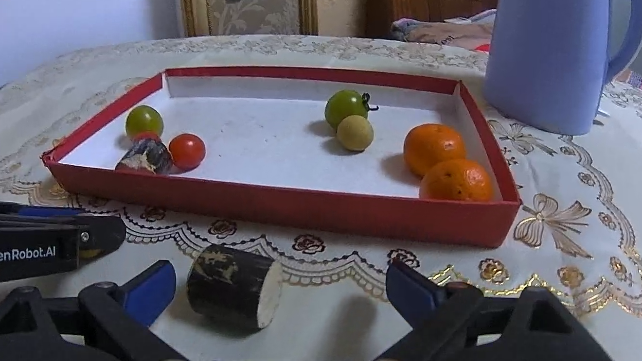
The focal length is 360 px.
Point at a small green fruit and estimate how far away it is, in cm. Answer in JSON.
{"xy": [354, 132], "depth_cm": 26.7}
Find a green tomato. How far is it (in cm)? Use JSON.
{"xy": [143, 119], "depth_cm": 29.4}
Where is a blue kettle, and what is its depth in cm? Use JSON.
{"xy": [551, 64], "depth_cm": 27.9}
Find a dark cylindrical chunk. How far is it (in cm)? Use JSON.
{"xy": [235, 286], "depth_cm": 14.6}
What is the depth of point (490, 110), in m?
0.342
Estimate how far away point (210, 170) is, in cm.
27.2
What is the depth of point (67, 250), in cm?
13.5
